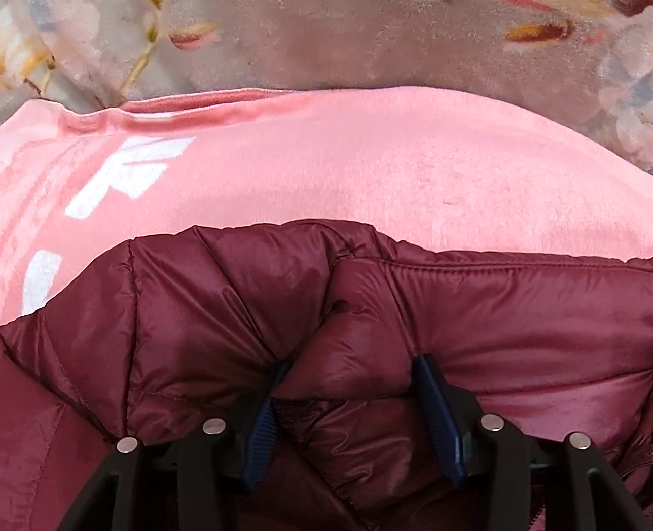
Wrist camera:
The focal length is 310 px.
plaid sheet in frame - no
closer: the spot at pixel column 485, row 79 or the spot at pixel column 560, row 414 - the spot at pixel column 560, row 414
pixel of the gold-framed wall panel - not in this picture
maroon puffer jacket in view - yes
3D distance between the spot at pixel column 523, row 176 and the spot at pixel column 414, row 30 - 12.2 cm
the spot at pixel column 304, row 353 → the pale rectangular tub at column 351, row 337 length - no pale rectangular tub visible
